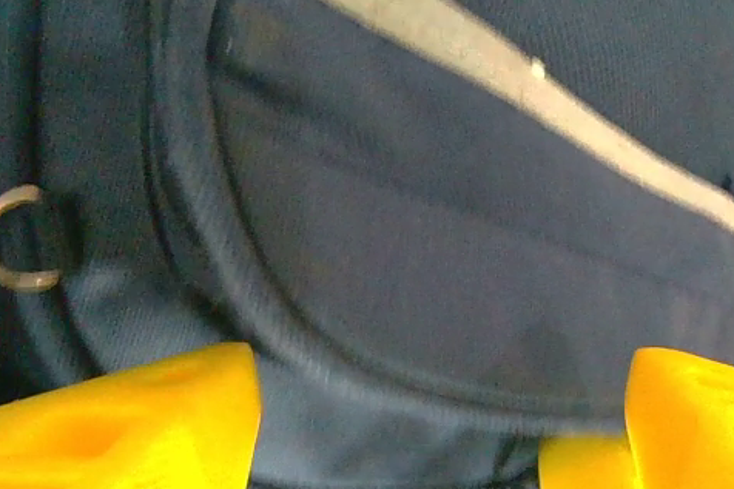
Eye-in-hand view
fingertip-to-bag at pixel (475, 225) lateral offset (m; positive means right): 0.006
the bag at pixel (475, 225) vertical misalignment, end effector frame (m; positive means down): -0.010
depth to the bag at pixel (475, 225) (m): 0.115
